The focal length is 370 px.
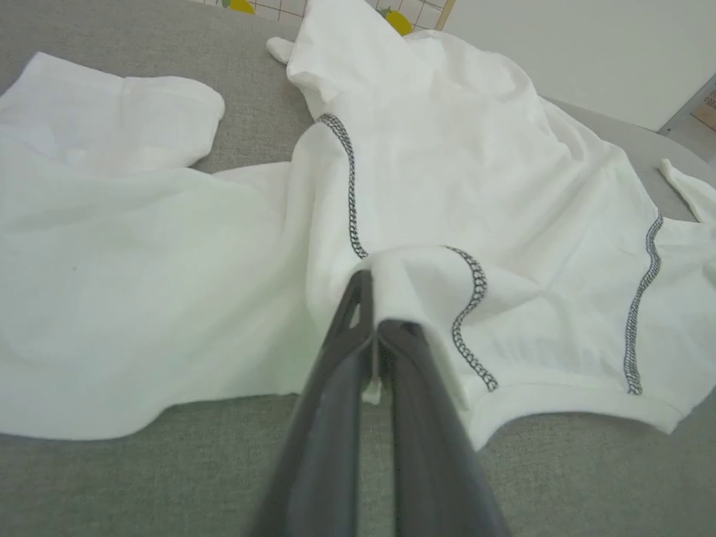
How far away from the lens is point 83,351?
12.7 cm

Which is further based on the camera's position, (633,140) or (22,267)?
(633,140)

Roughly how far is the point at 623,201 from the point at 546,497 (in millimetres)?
247

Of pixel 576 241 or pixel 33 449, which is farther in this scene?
pixel 576 241

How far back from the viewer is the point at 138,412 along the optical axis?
4.99 inches

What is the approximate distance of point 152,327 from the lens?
0.138 meters

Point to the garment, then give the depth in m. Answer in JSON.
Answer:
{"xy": [107, 245], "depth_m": 0.146}

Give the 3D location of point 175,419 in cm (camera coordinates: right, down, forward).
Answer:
(-6.5, 5.4, 13.1)

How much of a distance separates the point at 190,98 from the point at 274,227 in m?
0.104

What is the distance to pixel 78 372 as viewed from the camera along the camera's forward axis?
12.5 cm

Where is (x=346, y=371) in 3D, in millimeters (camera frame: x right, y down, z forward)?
(-2, 21, 76)

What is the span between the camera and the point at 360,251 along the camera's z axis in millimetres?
162

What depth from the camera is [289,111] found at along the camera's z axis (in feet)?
0.796

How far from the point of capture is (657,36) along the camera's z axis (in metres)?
1.102

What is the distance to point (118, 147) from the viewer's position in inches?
6.90

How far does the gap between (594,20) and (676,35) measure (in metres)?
0.346

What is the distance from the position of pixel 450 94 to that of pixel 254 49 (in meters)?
0.161

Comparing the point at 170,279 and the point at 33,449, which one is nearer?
the point at 33,449
